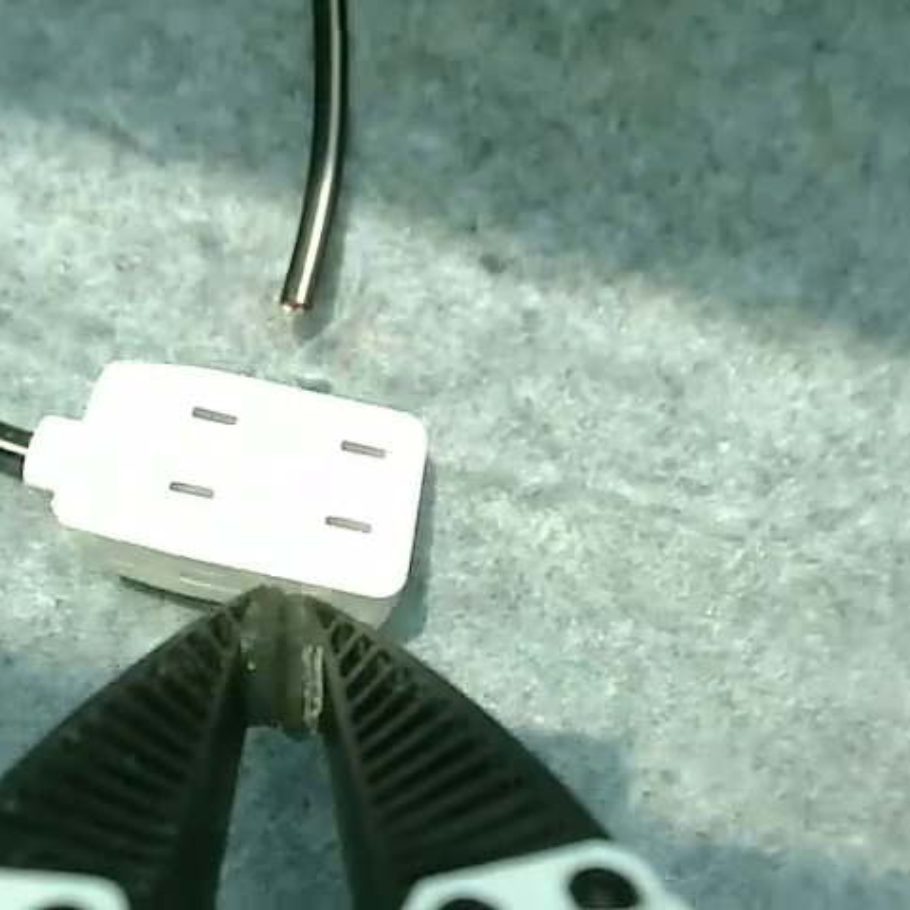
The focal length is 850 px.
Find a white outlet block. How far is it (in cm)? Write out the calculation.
Position in the image: (239, 491)
Endpoints: (29, 448), (416, 525)
Size in pixels = √((416 - 29)² + (525 - 448)²) = 395 px
Real size ≈ 6.2 cm
Depth = focal length × real size / size in pixels = 850 × 6.2 / 395 = 13.3 cm
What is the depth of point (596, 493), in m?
0.144
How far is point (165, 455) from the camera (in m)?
0.126
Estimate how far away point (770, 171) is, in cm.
13.9
